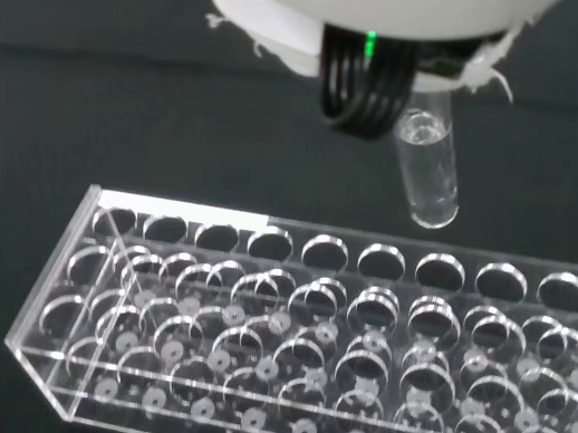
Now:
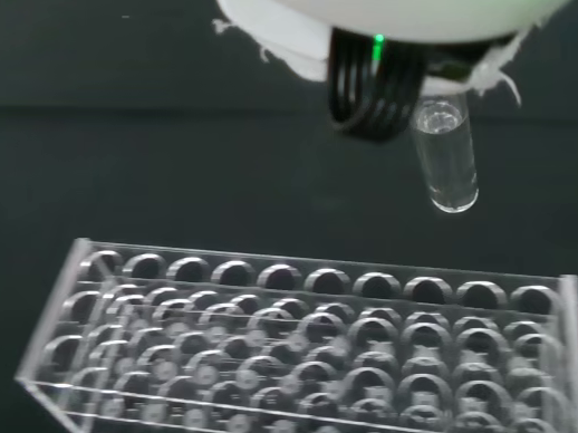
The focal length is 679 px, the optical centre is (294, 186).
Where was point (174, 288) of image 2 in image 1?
[190, 258]
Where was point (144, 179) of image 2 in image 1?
[162, 136]
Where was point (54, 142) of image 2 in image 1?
[62, 87]
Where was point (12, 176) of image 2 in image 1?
[13, 120]
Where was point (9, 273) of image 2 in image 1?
[0, 225]
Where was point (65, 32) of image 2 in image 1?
out of view
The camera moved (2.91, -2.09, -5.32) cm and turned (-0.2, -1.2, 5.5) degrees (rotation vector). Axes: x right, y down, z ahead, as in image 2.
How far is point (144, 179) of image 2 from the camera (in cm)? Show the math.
In image 1: (162, 136)
Lens distortion: small
Corrected for the turn = (162, 136) rotated by (0.2, 1.2, -5.5) degrees = (172, 146)
Parallax in y = 146 - 179 = -33 px
Pixels from centre = 146 - 186 = -40 px
Depth = (focal length * move down - pixels from centre * move ahead) / parallax = (679 * (-2.09) - (-40) * (-5.32)) / (-33) = (-1419.11 - 212.8) / (-33) = -1631.91 / (-33) = 49.5 cm
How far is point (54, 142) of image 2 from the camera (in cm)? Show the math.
In image 1: (62, 87)
Lens distortion: small
Corrected for the turn = (62, 87) rotated by (0.2, 1.2, -5.5) degrees = (69, 107)
Parallax in y = 107 - 142 = -35 px
Pixels from centre = 107 - 186 = -79 px
Depth = (focal length * move down - pixels from centre * move ahead) / parallax = (679 * (-2.09) - (-79) * (-5.32)) / (-35) = (-1419.11 - 420.28) / (-35) = -1839.39 / (-35) = 52.6 cm
